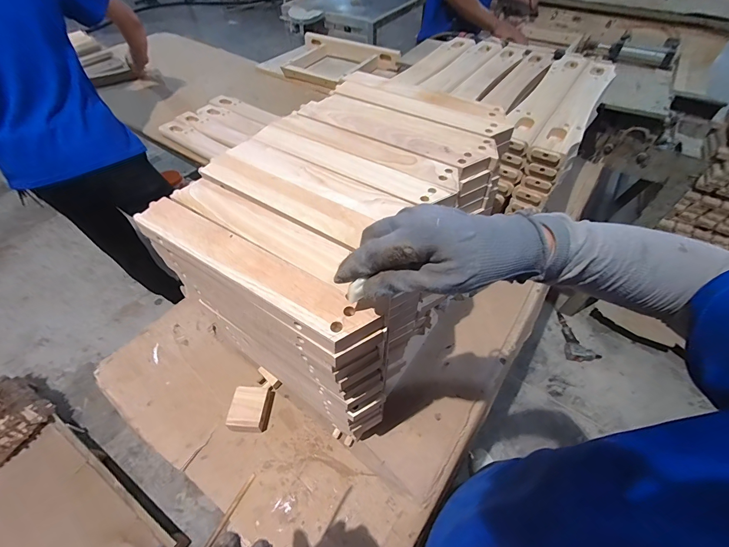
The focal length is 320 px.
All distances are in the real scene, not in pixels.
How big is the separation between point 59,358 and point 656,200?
7.864 feet

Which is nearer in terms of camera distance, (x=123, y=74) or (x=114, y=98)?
(x=114, y=98)

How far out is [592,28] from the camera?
4.749 feet

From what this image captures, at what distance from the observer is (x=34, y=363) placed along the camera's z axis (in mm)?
1406

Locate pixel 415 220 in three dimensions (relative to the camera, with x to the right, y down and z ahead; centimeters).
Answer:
(3.5, -3.6, 21.8)

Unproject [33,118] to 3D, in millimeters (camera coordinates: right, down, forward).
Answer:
(-824, -385, 806)

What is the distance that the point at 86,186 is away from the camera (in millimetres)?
952

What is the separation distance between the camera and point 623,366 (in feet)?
4.477

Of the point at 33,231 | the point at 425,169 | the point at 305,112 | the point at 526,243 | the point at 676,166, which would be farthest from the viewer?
the point at 33,231

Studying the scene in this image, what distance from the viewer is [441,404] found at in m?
0.543

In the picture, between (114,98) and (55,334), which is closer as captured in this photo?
(114,98)

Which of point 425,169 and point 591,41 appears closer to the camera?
point 425,169

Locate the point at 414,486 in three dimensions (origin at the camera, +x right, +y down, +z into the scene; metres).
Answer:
(0.073, 0.311, 0.475)

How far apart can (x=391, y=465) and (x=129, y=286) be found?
5.700 ft

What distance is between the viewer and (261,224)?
1.123ft

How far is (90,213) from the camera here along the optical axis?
1000 mm

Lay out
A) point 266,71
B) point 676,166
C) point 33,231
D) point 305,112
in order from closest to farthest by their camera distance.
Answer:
point 305,112
point 676,166
point 266,71
point 33,231

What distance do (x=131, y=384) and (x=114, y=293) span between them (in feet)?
4.478

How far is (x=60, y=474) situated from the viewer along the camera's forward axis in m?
1.043

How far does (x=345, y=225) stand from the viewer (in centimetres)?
33.4

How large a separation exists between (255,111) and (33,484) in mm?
1418

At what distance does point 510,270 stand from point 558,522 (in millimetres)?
179

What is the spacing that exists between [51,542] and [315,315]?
1334 millimetres
